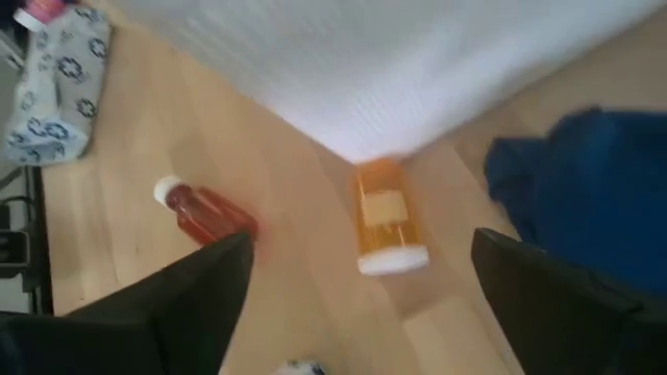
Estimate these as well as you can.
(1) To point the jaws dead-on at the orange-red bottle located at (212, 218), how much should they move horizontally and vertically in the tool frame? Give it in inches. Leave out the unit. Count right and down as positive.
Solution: (-4, 3)
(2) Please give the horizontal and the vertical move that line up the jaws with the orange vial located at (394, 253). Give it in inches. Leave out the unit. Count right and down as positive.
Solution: (1, 2)
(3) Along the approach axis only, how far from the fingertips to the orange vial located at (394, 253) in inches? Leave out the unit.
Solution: 3
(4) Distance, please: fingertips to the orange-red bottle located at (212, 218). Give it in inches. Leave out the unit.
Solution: 8
